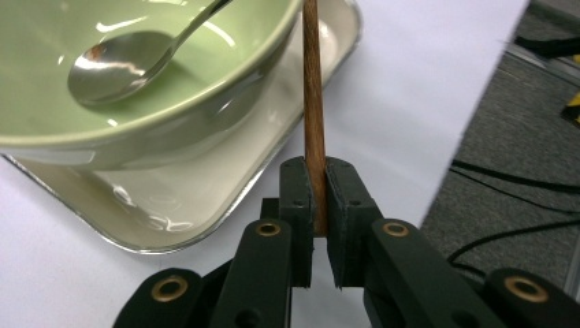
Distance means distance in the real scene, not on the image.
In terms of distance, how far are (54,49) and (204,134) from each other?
0.308 feet

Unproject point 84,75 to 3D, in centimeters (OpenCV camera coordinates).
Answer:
(-8.7, -3.7, 12.4)

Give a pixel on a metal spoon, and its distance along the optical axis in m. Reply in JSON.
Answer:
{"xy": [116, 64], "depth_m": 0.124}

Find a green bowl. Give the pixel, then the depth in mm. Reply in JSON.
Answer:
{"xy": [137, 103], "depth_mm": 127}

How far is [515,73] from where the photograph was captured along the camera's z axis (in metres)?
0.92

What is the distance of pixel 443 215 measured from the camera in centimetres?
75.8

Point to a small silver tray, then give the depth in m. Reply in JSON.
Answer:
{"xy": [205, 198], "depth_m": 0.124}

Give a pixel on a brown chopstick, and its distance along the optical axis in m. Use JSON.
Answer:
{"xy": [311, 82], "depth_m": 0.107}

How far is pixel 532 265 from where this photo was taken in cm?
72.0

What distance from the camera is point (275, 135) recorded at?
135mm

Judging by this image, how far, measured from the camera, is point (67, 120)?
119 millimetres

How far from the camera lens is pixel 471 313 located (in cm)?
4.7

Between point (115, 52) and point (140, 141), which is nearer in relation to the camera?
point (140, 141)

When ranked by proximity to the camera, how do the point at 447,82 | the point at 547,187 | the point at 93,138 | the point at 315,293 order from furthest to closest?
the point at 547,187 > the point at 447,82 > the point at 315,293 > the point at 93,138

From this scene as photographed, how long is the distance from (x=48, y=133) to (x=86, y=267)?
52 mm

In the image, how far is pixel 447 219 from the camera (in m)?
0.75

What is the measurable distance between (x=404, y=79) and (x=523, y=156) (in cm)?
89.3

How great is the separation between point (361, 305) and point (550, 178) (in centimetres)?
96.8

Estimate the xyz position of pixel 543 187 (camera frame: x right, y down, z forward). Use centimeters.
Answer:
(68.2, 6.5, 79.1)

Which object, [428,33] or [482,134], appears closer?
[428,33]

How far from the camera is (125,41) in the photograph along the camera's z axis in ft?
0.42
